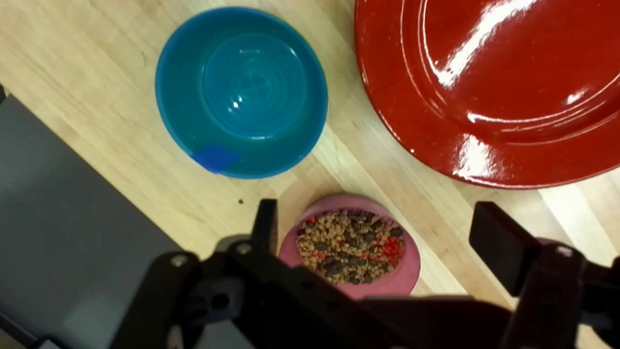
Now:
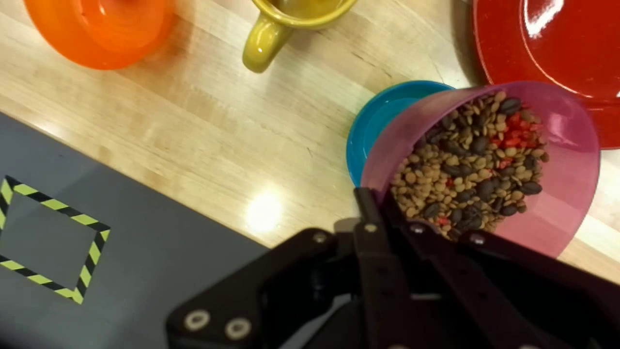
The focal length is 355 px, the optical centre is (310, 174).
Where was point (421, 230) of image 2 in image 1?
on the gripper
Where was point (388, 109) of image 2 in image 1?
[243, 42]
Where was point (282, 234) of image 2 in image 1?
[94, 144]
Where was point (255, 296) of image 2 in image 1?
on the gripper
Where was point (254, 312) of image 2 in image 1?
on the gripper
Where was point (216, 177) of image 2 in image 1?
[23, 44]
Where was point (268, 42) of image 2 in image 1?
out of view
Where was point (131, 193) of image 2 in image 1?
hidden
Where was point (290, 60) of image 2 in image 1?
out of view
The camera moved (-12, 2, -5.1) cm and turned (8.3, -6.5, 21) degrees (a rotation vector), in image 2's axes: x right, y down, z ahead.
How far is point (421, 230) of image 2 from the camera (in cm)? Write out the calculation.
In image 1: it moves with the camera, so can't triangulate
Estimated depth ≈ 12.6 cm
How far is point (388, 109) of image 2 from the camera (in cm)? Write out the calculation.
In image 1: (243, 42)
Lens distortion: small
Corrected for the turn = (243, 42) rotated by (-8.3, 6.5, -21) degrees = (254, 122)
Parallax in x = 254 - 388 = -134 px
Pixels from centre = 254 - 310 = -56 px
Depth = (focal length · move right - pixels from centre · move ahead) / parallax = (355 · (-12) - (-56) · (-5.1)) / (-134) = (-4260 - 285.6) / (-134) = -4545.6 / (-134) = 33.9 cm
